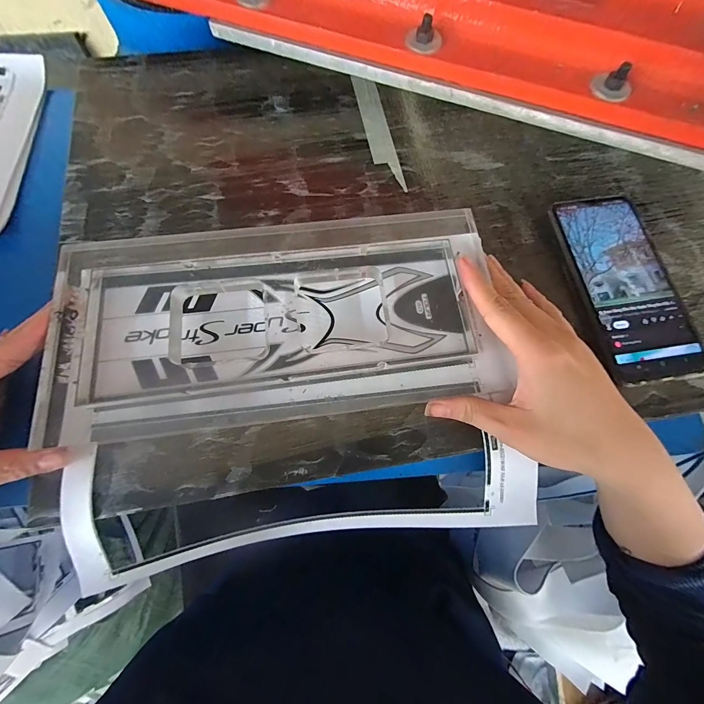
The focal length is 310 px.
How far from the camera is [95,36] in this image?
72.5 centimetres

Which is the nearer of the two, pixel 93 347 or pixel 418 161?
pixel 93 347

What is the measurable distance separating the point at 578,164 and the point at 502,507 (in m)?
0.326

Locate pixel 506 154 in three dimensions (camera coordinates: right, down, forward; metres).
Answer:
(0.152, -0.194, 0.306)

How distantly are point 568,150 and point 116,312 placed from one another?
433mm

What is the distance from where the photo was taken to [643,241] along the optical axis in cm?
26.3

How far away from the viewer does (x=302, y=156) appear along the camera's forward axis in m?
0.302

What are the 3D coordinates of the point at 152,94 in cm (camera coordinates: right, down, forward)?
(-20.4, -26.3, 31.9)

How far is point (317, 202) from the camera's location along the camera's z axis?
284mm

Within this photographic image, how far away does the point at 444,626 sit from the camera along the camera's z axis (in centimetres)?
34.8

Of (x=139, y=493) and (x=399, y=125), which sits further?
(x=399, y=125)

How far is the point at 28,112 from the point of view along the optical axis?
0.333 metres

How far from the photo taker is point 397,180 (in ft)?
0.965

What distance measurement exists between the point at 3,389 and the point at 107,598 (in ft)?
1.988

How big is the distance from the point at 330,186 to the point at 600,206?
9.44 inches

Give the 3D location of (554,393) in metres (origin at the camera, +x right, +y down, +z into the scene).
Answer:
(0.123, 0.025, 0.190)

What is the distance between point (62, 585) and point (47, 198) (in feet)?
2.089

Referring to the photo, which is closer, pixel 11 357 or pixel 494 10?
pixel 11 357

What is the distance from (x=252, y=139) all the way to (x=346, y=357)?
0.240 m

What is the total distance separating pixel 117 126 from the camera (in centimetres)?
30.2

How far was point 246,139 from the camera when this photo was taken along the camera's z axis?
302 millimetres
